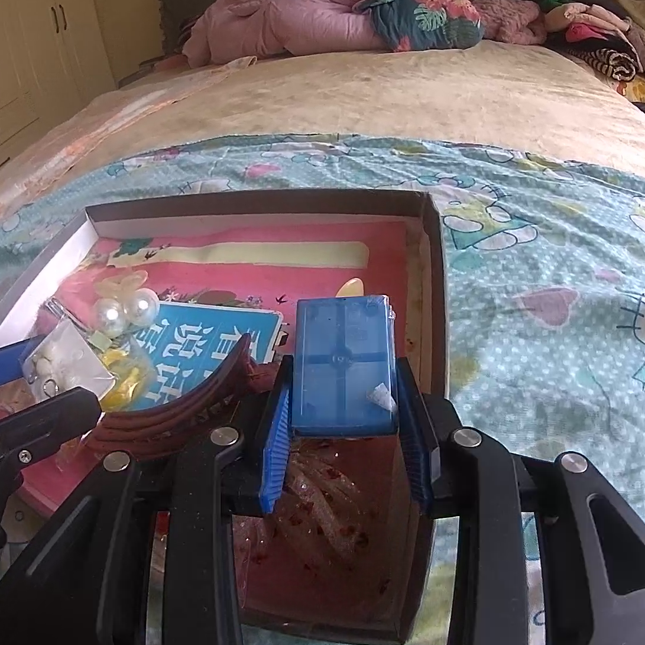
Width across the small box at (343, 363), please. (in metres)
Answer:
~0.029 metres
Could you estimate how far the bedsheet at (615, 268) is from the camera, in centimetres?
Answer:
~19.6 centimetres
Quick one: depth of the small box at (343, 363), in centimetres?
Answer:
~10.2 centimetres
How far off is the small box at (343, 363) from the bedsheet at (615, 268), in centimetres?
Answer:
~20.9 centimetres
